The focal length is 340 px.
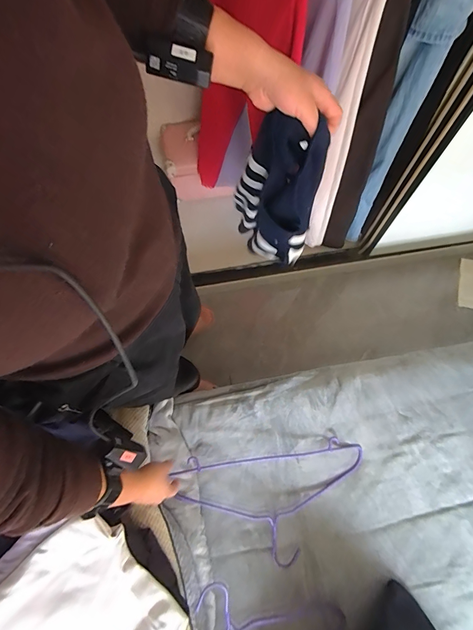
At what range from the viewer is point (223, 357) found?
138.8cm

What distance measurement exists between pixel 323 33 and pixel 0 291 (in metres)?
0.80

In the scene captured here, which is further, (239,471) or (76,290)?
(239,471)

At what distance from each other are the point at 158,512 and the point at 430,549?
1.884 ft

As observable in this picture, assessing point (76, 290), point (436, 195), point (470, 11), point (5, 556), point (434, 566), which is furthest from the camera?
point (436, 195)

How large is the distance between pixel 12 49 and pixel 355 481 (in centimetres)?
86.2

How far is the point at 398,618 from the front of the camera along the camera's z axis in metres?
0.61

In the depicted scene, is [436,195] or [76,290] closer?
[76,290]

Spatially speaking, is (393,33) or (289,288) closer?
(393,33)

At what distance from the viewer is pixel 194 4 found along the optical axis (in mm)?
353

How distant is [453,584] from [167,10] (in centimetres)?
106.4

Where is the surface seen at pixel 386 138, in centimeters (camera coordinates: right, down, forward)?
(39.6, -46.6, 90.2)

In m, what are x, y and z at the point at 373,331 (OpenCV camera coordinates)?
(0.551, 0.067, 1.378)

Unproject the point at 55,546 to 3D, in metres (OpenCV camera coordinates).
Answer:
(-0.275, 0.351, 0.519)

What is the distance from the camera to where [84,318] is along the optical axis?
249 millimetres

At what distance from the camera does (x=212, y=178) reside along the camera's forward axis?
4.103 feet

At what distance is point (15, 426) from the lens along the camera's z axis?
0.33 m

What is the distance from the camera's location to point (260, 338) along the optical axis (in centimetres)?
131.2

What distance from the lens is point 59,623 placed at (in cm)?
50.1

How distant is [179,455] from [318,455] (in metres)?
0.32

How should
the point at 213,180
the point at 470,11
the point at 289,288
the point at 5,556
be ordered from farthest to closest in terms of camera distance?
the point at 289,288, the point at 213,180, the point at 470,11, the point at 5,556

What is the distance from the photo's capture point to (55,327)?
235 millimetres

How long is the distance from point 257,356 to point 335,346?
300 millimetres
